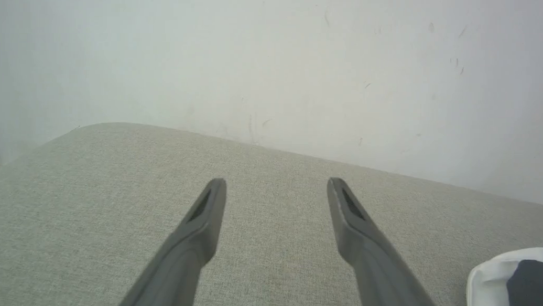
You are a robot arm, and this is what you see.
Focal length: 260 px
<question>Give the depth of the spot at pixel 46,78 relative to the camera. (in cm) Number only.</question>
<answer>62.2</answer>
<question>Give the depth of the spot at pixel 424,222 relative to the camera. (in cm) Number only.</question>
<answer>32.3</answer>
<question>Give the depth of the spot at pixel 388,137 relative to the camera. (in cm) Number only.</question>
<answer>59.3</answer>
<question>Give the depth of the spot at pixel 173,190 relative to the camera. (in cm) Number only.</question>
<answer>31.3</answer>
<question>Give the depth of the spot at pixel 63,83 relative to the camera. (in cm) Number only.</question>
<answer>62.3</answer>
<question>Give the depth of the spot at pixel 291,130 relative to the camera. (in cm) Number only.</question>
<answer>61.5</answer>
